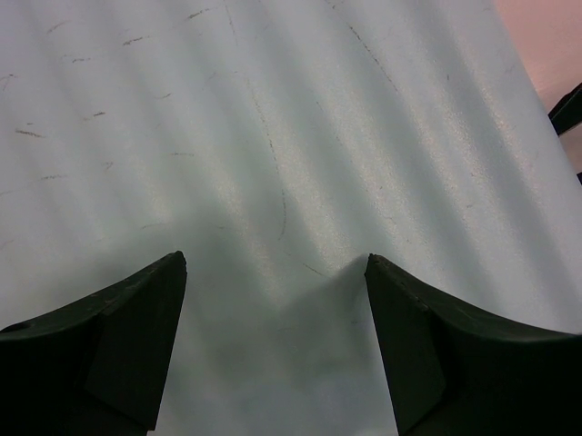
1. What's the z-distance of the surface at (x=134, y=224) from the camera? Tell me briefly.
It's about 0.148 metres away.
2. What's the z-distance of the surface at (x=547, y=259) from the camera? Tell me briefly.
It's about 0.142 metres away.
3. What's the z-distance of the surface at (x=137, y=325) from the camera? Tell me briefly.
It's about 0.101 metres away.
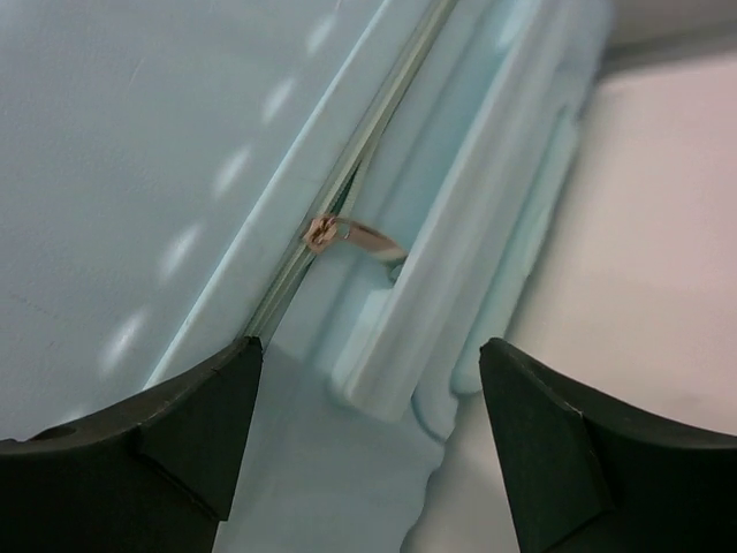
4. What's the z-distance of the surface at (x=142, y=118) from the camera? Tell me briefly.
It's about 0.140 metres away.
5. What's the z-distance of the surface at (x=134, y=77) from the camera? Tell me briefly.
It's about 0.140 metres away.
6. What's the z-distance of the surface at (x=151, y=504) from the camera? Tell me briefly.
It's about 0.078 metres away.
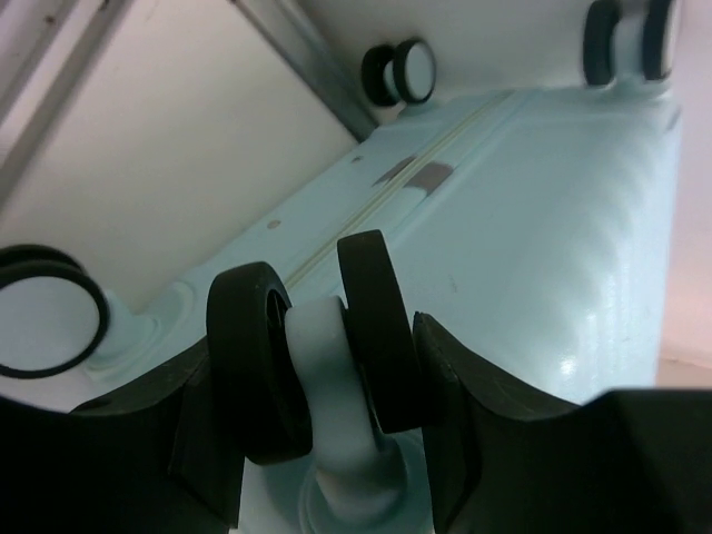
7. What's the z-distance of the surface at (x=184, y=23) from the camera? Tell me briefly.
It's about 0.270 metres away.
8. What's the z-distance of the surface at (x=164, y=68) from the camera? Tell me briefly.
It's about 0.265 metres away.
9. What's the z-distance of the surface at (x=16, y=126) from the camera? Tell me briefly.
It's about 0.222 metres away.
